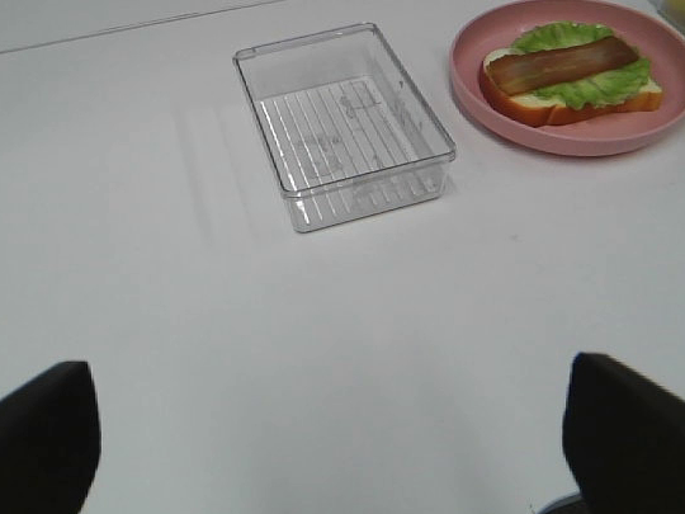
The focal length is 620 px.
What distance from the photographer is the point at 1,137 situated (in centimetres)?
55.3

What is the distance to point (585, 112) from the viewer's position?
1.729 ft

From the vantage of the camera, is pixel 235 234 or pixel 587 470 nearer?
pixel 587 470

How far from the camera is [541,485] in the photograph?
0.353 meters

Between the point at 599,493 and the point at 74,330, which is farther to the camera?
the point at 74,330

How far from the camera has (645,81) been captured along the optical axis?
529 millimetres

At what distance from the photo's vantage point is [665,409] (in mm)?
96

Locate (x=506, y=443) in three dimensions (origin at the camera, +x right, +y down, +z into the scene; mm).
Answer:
(94, 107, 368)

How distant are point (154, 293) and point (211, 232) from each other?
6.6 cm

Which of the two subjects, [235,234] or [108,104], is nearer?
[235,234]

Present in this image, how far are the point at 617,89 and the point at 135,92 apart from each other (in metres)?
0.432

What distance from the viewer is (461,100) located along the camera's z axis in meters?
0.550

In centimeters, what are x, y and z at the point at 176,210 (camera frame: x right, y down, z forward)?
(-13.1, -3.7, 49.2)

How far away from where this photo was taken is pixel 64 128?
55.8 cm

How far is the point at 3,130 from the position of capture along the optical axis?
22.03 inches

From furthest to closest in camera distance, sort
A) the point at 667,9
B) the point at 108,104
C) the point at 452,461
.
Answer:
1. the point at 667,9
2. the point at 108,104
3. the point at 452,461

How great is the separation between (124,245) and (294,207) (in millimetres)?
133

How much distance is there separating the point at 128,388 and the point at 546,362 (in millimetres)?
263

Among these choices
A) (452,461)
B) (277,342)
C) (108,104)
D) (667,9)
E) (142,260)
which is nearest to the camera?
(452,461)

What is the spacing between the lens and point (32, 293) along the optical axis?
445 millimetres

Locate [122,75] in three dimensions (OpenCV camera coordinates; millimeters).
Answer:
(-216, -178, 607)

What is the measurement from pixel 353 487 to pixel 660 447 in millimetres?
282

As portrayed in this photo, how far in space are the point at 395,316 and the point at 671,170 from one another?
262mm
